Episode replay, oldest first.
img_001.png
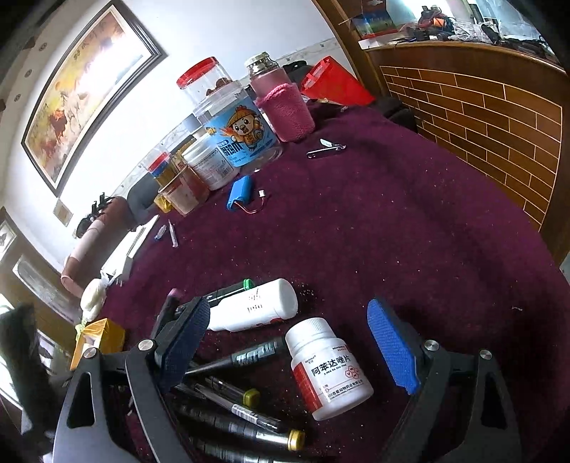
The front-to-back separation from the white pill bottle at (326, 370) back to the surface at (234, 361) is 4.6 cm.
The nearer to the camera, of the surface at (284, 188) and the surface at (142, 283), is the surface at (284, 188).
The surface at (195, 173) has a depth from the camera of 39.9 cm.
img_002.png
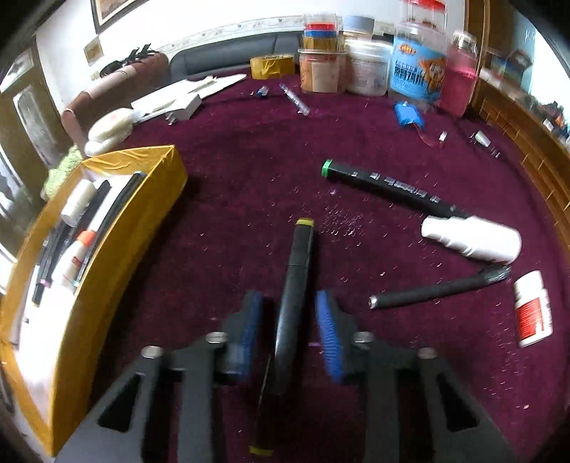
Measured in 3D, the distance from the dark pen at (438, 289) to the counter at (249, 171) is 18.7 cm.
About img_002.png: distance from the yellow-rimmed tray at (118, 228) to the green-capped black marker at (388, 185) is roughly 20.9 cm
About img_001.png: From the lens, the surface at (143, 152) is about 143.4 cm away.
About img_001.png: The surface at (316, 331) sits 11.2 cm from the camera.
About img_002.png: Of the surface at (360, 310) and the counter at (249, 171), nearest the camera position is the surface at (360, 310).
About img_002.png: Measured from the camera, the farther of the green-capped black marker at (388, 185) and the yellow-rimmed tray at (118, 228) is the green-capped black marker.
